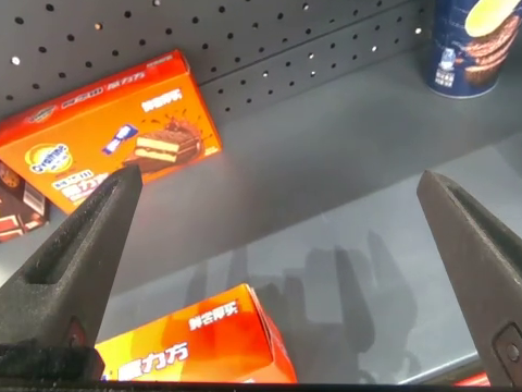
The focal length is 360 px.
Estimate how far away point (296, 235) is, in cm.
30.5
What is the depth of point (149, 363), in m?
0.161
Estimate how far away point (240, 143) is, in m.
0.378
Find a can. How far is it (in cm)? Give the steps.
Pixel: (476, 23)
Edge pixels: (433, 41), (508, 51)
Apparent size = √((508 - 433)² + (51 - 41)²) = 76 px
True size ≈ 6.4 cm
Depth = focal length · true size / apparent size = 360 · 6.4 / 76 = 30.3 cm
